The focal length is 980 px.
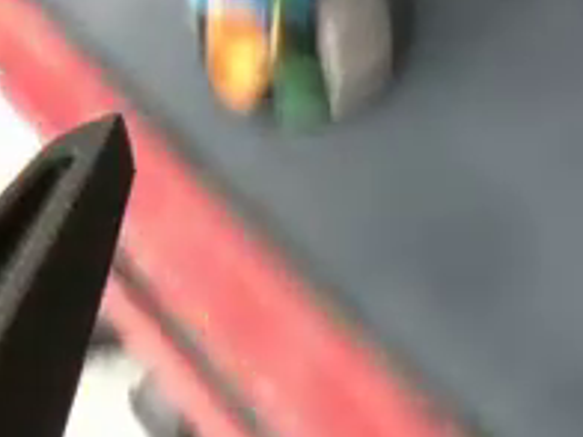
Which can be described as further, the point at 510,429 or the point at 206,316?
the point at 206,316

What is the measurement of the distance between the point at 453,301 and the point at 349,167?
0.058 m

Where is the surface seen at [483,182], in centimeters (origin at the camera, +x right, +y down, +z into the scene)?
(5.7, -1.0, 28.0)

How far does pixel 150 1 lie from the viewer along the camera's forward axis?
36.1 cm

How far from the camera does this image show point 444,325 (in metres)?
0.256

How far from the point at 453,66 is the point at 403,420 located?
12.3 centimetres

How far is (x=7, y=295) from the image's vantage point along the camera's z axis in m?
0.096

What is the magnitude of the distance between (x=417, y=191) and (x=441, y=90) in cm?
4.1

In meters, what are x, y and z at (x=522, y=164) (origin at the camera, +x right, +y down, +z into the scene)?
(0.069, -0.016, 0.282)

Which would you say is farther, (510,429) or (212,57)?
(212,57)

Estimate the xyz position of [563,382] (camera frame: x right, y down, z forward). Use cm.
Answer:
(6.9, 4.1, 23.8)

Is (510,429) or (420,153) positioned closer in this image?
(510,429)

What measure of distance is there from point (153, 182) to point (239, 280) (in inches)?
1.98

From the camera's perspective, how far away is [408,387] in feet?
0.811

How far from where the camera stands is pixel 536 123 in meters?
0.290

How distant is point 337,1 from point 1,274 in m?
0.185

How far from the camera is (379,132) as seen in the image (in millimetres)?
301

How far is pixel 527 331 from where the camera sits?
24.9 cm

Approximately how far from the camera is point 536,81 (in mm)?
300

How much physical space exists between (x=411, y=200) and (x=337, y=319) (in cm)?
4.4

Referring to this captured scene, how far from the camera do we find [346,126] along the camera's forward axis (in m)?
0.305
